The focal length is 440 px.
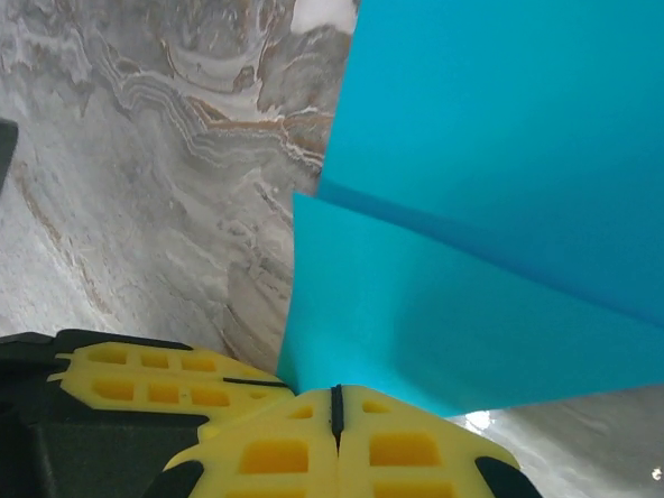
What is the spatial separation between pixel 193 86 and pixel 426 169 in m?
0.090

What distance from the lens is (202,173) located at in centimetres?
14.9

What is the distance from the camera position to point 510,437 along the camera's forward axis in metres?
0.099

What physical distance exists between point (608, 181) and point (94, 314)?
216 mm

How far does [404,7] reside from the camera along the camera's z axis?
9.8 cm

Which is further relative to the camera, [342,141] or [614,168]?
[342,141]

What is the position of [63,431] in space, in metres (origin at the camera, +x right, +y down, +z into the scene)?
(-0.055, 0.037, 0.088)

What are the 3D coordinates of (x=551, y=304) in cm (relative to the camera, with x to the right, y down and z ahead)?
(4.4, 1.1, 8.8)

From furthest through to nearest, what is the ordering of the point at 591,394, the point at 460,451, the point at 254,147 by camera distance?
the point at 254,147, the point at 591,394, the point at 460,451

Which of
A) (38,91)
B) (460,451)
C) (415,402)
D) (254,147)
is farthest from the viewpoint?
(38,91)

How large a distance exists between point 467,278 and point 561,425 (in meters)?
0.036

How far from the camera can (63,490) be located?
0.295 feet

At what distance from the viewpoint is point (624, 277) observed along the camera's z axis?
3.15 inches

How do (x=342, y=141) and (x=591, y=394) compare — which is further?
(x=342, y=141)

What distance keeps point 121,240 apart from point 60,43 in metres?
0.096

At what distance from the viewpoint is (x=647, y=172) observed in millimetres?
76

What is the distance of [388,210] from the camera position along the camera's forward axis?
0.353 ft

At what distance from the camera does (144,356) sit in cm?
12.9

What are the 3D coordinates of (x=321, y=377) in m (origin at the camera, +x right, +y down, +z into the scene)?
(-0.003, 0.037, 0.128)

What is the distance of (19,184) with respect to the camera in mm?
245

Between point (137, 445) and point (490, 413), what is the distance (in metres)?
0.079

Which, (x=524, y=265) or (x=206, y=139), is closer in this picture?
(x=524, y=265)

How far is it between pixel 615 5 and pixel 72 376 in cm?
13.9
